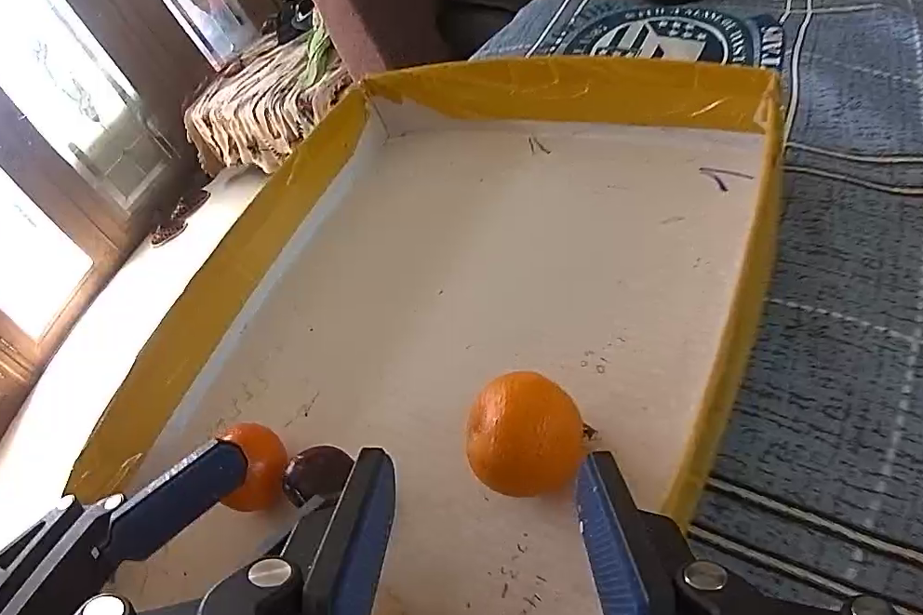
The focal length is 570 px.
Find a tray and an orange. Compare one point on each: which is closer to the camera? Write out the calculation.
Tray: at (570, 219), depth ≈ 23.9 cm
Orange: at (524, 433), depth ≈ 15.5 cm
Comparison: 15.5 < 23.9
Answer: orange
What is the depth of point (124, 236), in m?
2.557
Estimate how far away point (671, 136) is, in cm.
24.2
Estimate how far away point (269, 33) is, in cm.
247.5
